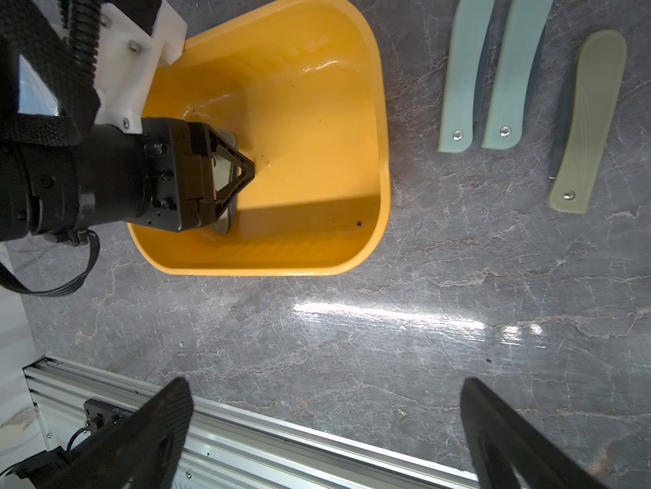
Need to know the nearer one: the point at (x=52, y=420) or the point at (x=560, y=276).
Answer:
The point at (x=560, y=276) is nearer the lens.
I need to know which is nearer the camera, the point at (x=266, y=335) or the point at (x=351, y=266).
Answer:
Looks like the point at (x=351, y=266).
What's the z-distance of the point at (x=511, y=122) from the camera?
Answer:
Estimated at 7.2 inches.
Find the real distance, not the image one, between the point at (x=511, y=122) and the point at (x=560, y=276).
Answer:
About 4.2 inches apart.
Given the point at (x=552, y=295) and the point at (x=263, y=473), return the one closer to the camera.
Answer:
the point at (x=552, y=295)
